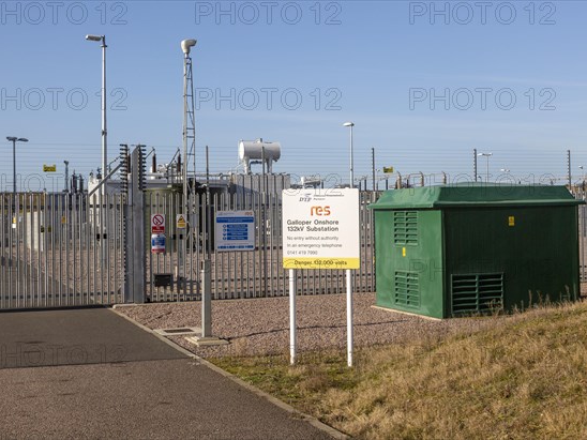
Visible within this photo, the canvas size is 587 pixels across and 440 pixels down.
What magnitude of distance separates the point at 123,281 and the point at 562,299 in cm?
841

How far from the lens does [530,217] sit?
50.2 ft

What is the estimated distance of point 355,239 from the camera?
10.6 metres

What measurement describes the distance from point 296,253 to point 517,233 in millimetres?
5830

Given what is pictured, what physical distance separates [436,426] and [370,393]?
132 cm

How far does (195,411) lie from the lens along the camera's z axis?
322 inches

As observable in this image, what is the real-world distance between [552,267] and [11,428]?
34.7 feet

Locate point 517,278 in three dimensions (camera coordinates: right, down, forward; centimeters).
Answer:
(384, 101, 1513)

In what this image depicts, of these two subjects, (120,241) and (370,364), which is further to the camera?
(120,241)

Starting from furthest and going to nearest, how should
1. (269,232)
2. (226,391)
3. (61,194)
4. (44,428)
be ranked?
(269,232)
(61,194)
(226,391)
(44,428)

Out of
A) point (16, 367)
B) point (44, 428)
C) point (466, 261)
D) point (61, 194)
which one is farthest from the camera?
point (61, 194)

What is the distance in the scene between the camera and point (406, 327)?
45.3 ft

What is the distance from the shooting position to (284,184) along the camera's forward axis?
39098mm

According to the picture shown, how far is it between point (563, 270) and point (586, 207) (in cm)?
743

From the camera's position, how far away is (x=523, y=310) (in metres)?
14.8

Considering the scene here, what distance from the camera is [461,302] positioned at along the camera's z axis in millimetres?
14691

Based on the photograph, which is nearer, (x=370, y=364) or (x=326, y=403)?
(x=326, y=403)

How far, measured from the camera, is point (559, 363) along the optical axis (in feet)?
28.0

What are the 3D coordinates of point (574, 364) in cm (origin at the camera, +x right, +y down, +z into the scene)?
(269, 138, 845)

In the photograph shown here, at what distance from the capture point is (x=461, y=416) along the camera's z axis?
7435mm

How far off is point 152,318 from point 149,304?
2158mm

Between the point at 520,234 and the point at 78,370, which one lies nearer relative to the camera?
the point at 78,370

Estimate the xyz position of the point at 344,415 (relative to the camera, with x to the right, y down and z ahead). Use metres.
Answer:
(0.45, 1.75, 7.90)
